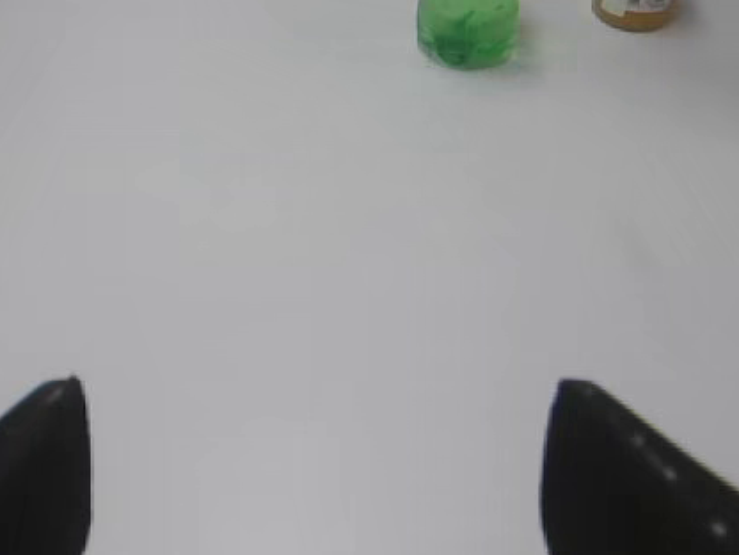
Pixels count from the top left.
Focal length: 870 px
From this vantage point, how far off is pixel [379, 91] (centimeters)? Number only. 52.7
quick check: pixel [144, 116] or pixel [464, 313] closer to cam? pixel [464, 313]
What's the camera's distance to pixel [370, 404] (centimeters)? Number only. 38.9
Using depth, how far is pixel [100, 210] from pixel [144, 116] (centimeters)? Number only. 7.8
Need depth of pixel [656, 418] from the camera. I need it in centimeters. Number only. 39.2
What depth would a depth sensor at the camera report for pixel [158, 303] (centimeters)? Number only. 41.9
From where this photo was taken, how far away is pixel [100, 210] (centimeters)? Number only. 45.6
